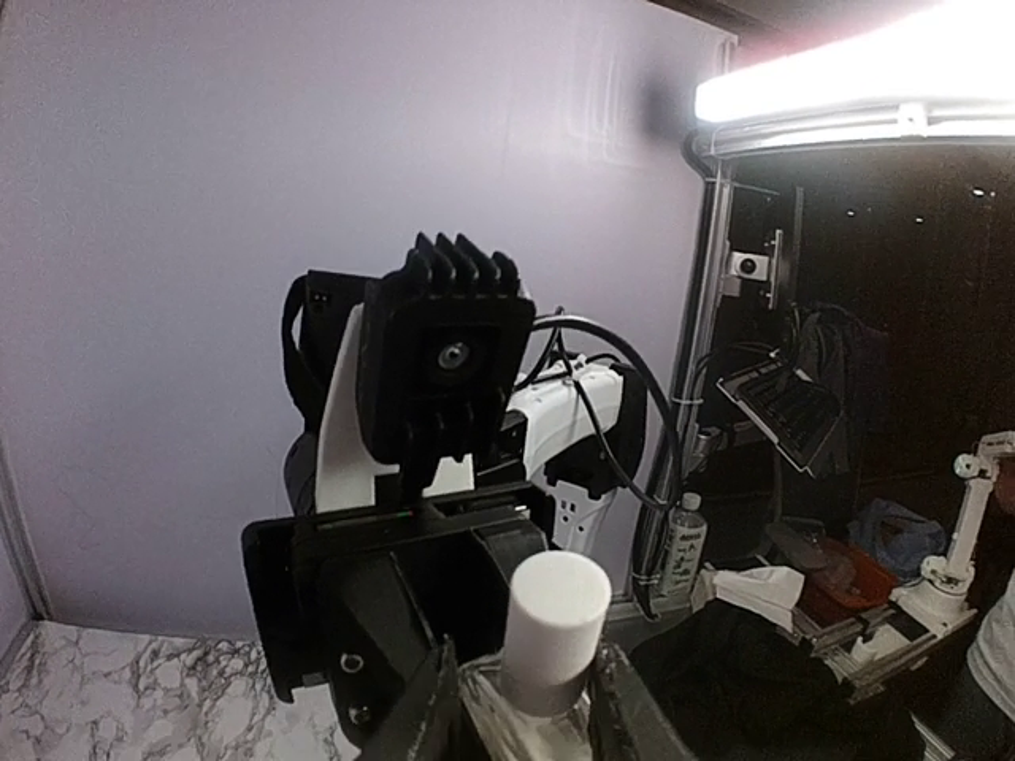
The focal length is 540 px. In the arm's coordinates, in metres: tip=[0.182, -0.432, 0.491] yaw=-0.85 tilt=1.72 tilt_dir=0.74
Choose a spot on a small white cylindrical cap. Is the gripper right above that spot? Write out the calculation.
Small white cylindrical cap: pixel (562, 593)
Going straight down, the gripper lands at: (522, 669)
Offset right in the image ≈ 0.003 m
Offset up in the image ≈ -0.008 m, after correcting for the viewing angle (in raw pixels, the point is above the landing spot)
Image right, in the arm's axes = (cos(yaw), sin(yaw)) = (cos(-0.85), sin(-0.85)) = (0.660, -0.751)
Image up, in the arm's axes = (-sin(yaw), cos(yaw)) = (0.751, 0.660)
Move = offset right × image right + offset up × image up = 0.003 × (0.660, -0.751) + (-0.008) × (0.751, 0.660) = (-0.004, -0.008) m
Target = tip + move = (0.182, -0.432) + (-0.004, -0.008) = (0.178, -0.440) m
Length of the move = √((-0.004)² + (-0.008)²) = 0.009 m
Lined up (within 0.02 m)? 0.009 < 0.02, so yes
